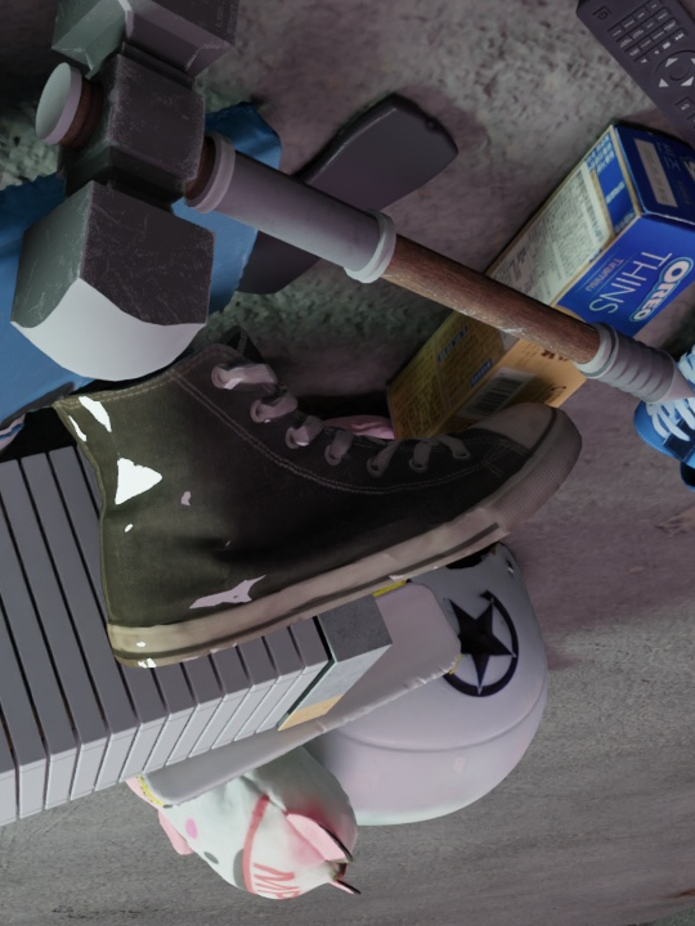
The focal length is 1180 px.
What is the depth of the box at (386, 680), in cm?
70.7
